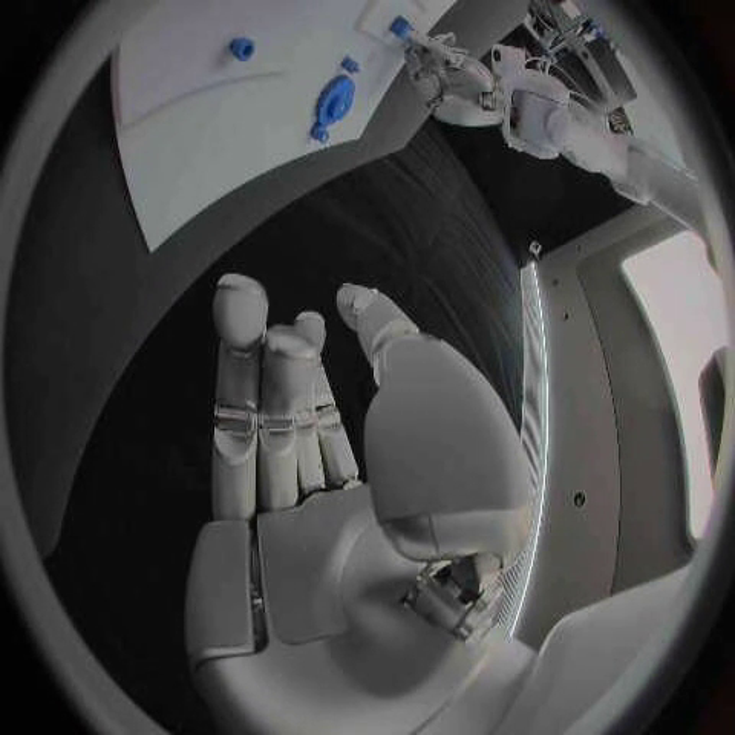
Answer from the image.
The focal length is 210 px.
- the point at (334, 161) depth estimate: 33.1 centimeters
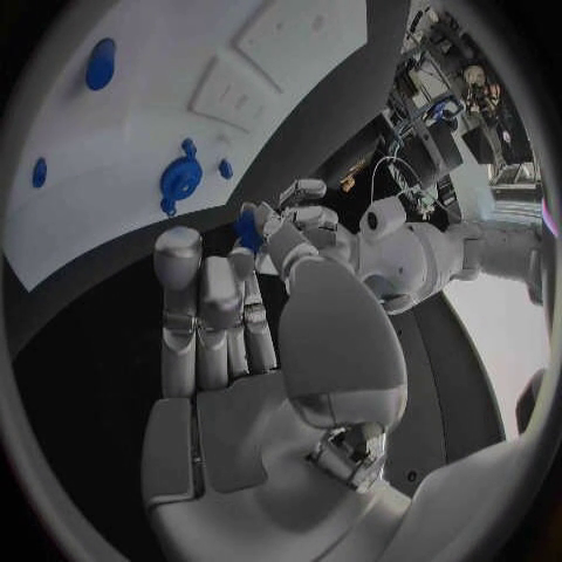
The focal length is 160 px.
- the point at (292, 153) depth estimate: 35.7 centimeters
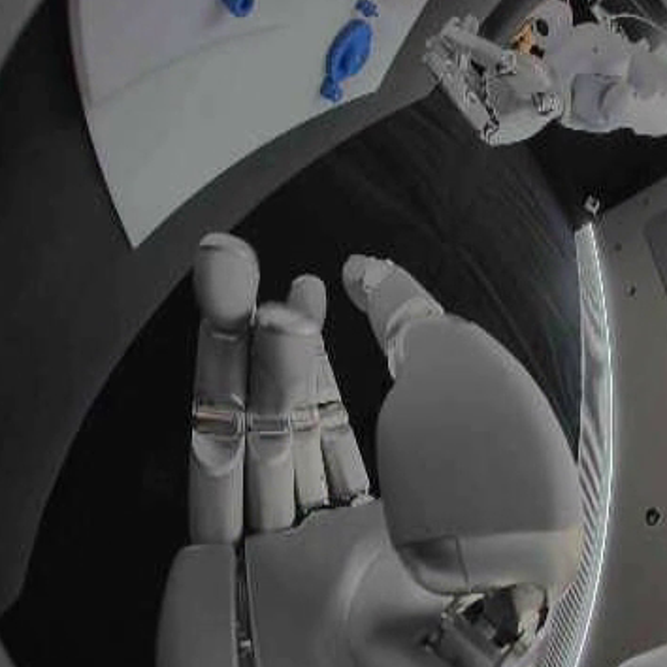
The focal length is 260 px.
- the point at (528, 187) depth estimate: 153.6 centimeters
